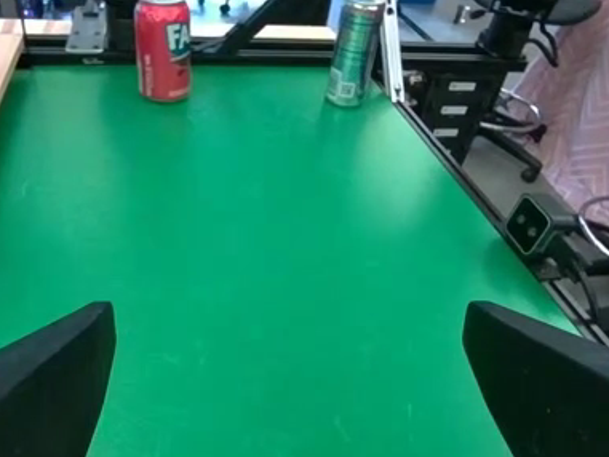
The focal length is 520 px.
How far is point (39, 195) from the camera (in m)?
0.497
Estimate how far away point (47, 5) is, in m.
2.755
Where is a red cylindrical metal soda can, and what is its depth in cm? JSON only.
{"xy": [162, 8], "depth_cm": 58.6}
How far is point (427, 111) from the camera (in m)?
0.856
